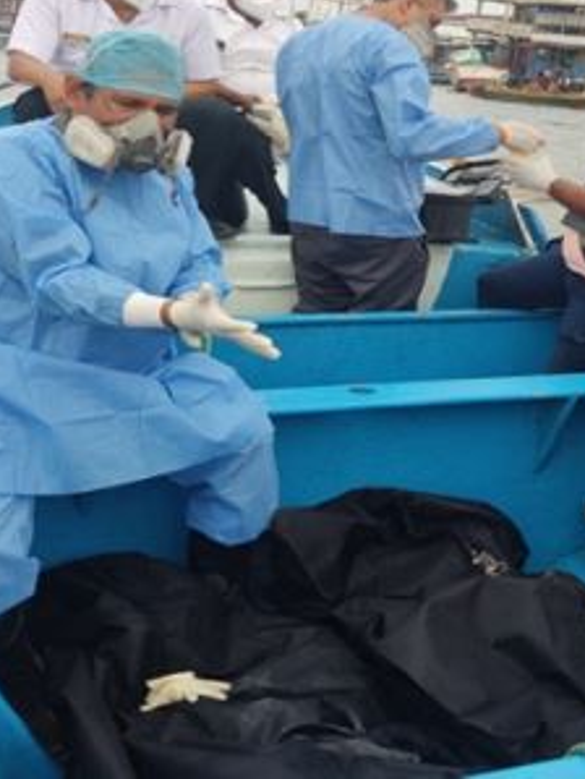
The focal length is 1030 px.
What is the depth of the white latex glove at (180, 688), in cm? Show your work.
Edge pixels: (144, 696), (232, 684)
Real span ~ 17.6 cm
Span in the image = sqrt((232 - 144)**2 + (696 - 684)**2) = 89 px
Depth = focal length * real span / span in the image = 1030 * 17.6 / 89 = 203.7 cm
